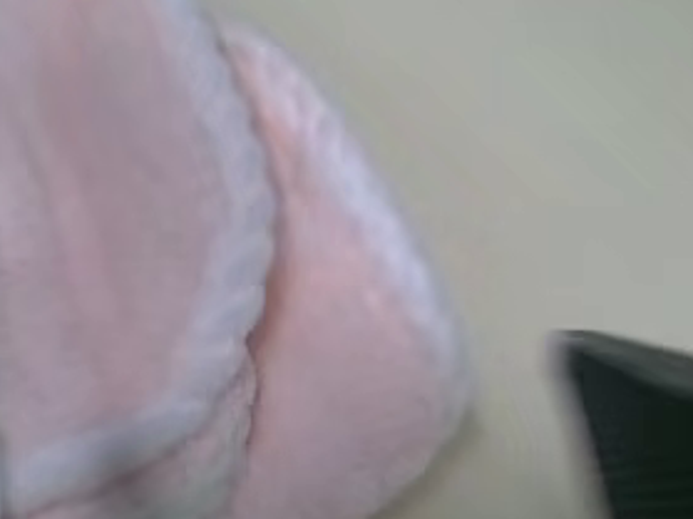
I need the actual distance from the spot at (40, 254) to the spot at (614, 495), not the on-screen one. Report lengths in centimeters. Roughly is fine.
12 cm
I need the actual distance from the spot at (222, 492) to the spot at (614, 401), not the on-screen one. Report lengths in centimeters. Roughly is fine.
8 cm
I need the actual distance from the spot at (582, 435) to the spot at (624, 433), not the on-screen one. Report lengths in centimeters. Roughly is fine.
1 cm
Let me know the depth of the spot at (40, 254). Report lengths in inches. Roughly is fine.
7 in
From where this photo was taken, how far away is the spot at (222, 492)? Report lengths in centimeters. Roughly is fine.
16 cm
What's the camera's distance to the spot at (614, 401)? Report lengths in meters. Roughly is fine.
0.10 m
